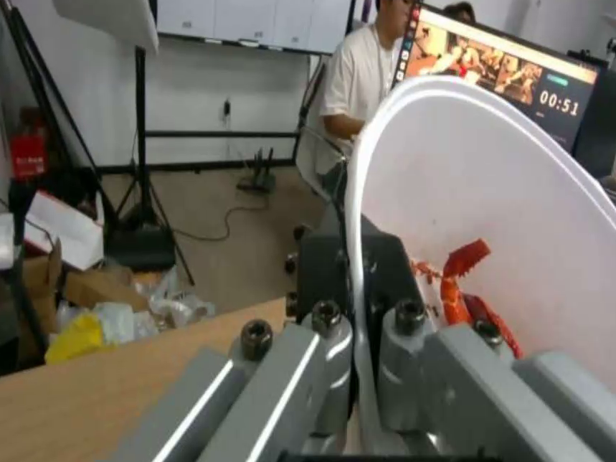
[request] does the point at (224, 257) exceed 13 ft in distance from the camera
[reply] no
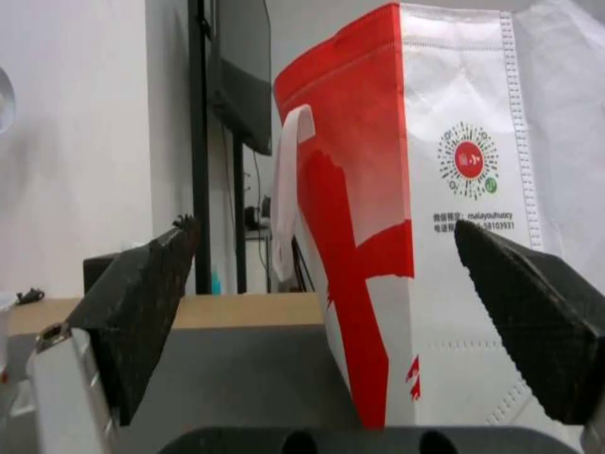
[request] does the point at (259, 57) exceed 10 ft in distance from the camera
[reply] no
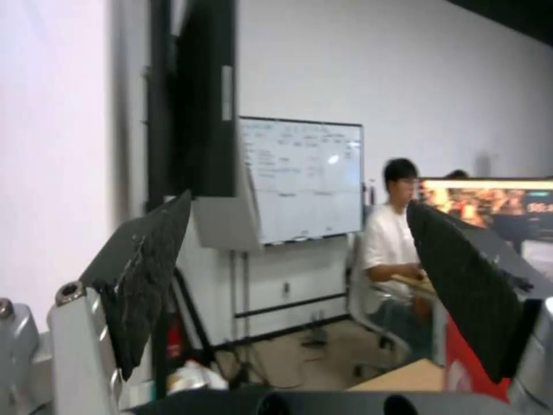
[request] does the point at (332, 283) exceed 20 ft in distance from the camera
[reply] no
